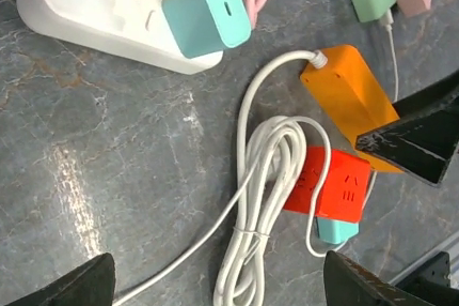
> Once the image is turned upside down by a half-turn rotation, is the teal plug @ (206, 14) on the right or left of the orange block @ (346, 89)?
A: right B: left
A
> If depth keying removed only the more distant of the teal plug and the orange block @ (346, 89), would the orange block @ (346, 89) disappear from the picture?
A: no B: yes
B
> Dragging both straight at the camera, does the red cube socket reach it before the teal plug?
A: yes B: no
B
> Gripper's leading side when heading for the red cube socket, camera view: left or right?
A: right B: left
A
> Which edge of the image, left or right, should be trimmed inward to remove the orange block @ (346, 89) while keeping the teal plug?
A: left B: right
B
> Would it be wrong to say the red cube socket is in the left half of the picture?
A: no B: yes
B
